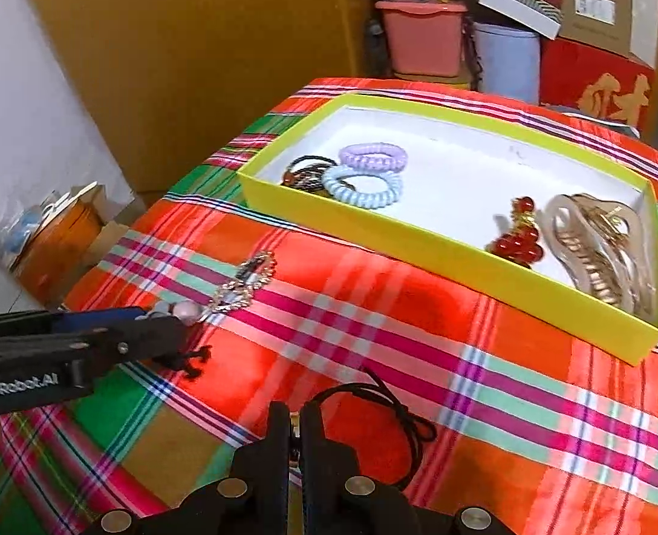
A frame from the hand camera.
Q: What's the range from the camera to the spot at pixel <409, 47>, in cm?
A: ~81.3 cm
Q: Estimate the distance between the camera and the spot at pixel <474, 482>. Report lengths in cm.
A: ~12.8 cm
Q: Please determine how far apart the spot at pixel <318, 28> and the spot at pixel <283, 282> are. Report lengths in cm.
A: ~64.4 cm
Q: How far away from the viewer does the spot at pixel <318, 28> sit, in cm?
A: ~63.3 cm
